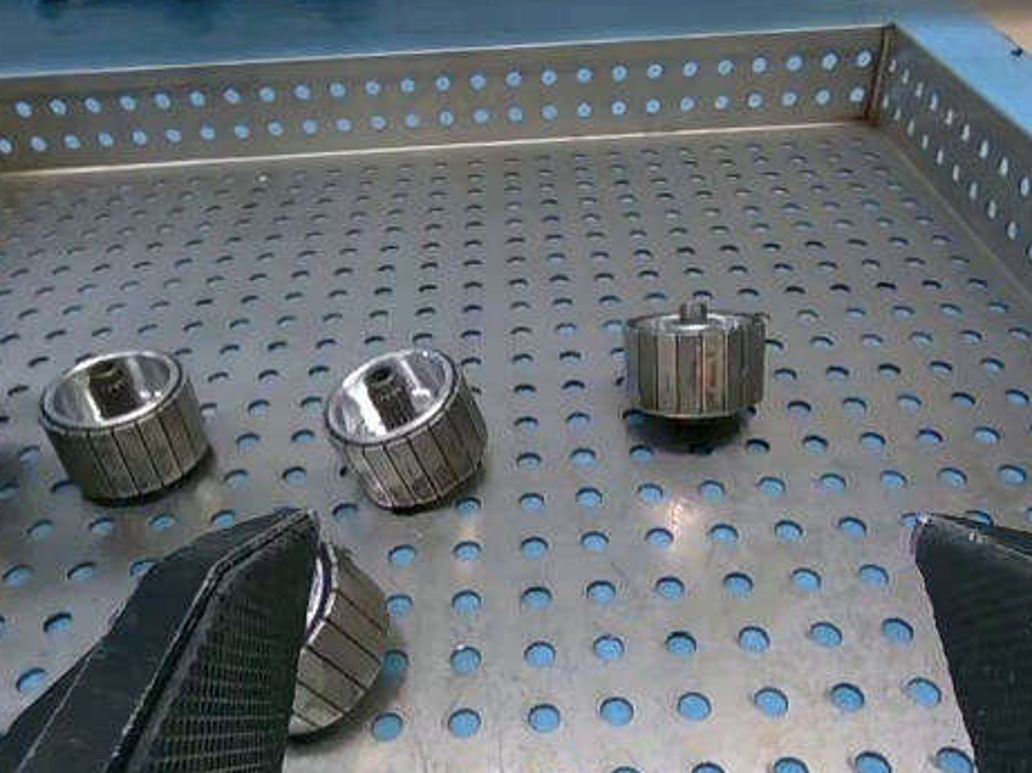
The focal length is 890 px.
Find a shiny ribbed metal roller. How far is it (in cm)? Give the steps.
Pixel: (122, 415)
Edges: (58, 457), (191, 391)
Apparent size = sqrt((191 - 58)^2 + (457 - 391)^2) = 148 px
True size ≈ 3.5 cm
Depth = focal length * true size / apparent size = 890 * 3.5 / 148 = 21.0 cm
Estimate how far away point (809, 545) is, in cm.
20.2
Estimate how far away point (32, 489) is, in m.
0.230
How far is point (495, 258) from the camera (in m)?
0.308
